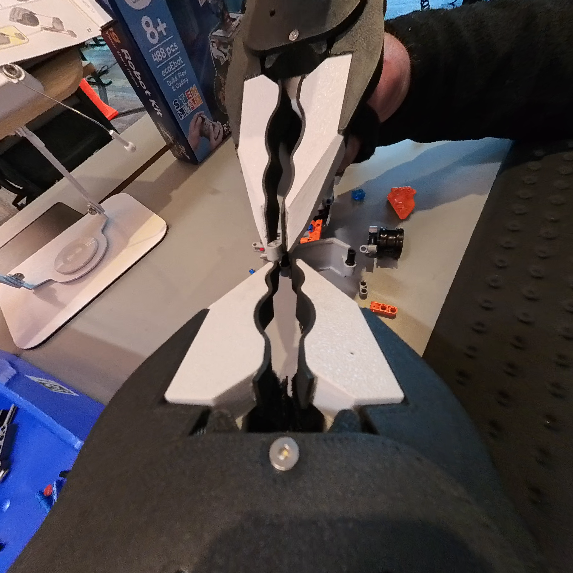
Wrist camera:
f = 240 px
is pixel column 506, row 51 closer than 10 cm to the camera
no
the depth at pixel column 488, row 98?
21.2 cm
What distance is pixel column 378, row 288 from the camera at?
23.5 cm
Which is the far one, pixel column 55, row 300 or pixel column 501, row 376?
pixel column 55, row 300
How far back from the lens is pixel column 106, row 109?
251.5 cm
